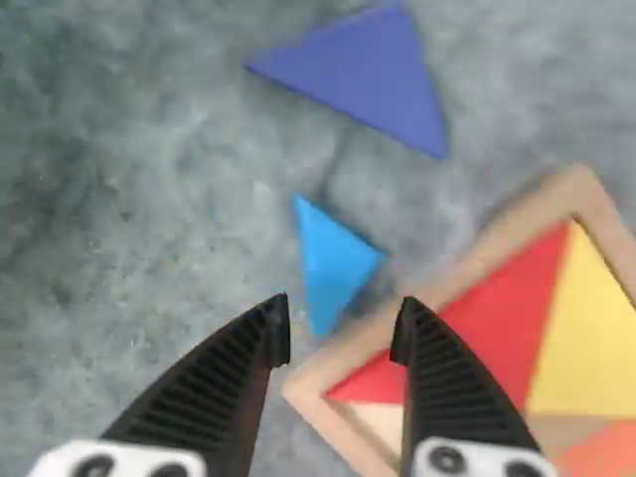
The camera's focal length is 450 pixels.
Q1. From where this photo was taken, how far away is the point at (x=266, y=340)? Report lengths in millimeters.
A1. 111 millimeters

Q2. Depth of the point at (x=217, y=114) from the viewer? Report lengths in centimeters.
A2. 13 centimeters

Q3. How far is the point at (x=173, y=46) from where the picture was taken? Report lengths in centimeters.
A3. 13 centimeters

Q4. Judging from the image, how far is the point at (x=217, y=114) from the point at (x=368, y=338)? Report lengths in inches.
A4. 3 inches

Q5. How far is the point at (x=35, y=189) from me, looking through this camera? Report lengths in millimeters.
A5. 136 millimeters

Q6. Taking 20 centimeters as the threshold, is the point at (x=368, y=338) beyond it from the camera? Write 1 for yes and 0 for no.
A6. 0

